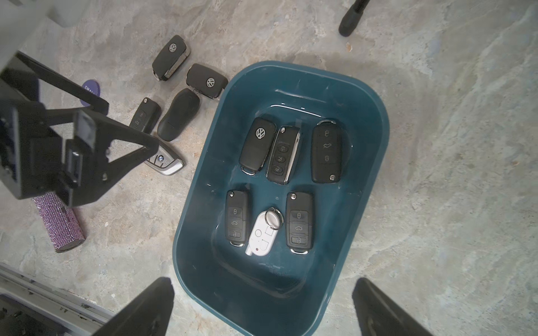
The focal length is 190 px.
Q: Hand placement for shoving the silver car key seen at (167, 162) away from the gripper: right or left side of it, from the camera's view?
A: Right.
Q: In photo terms, if a rope tied to the silver car key seen at (167, 162) is pulled rightwards, does the silver car key seen at (167, 162) move away from the centre or toward the centre?
A: Toward the centre.
